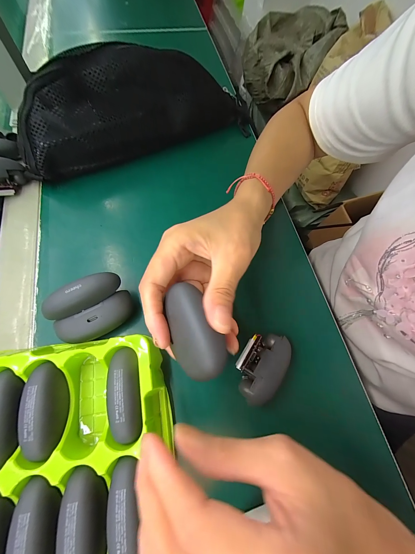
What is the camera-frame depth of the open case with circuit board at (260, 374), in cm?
19.2
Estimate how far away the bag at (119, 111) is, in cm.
26.9
